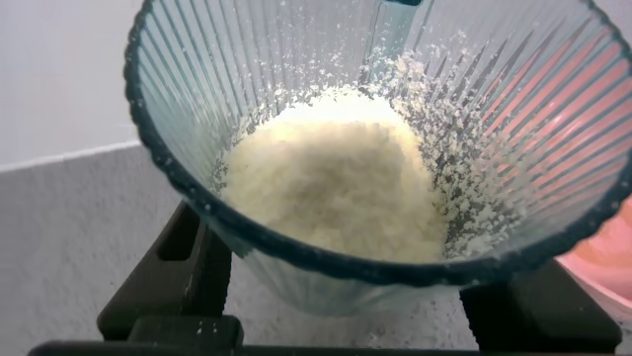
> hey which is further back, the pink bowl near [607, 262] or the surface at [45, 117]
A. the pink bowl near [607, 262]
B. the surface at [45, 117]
B
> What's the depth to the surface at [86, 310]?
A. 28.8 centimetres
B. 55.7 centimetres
A
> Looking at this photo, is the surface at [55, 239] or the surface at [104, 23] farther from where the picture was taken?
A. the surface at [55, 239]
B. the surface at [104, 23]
A
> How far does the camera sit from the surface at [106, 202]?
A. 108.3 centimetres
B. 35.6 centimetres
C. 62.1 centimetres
B
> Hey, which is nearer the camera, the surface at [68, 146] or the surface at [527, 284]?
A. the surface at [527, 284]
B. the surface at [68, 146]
A
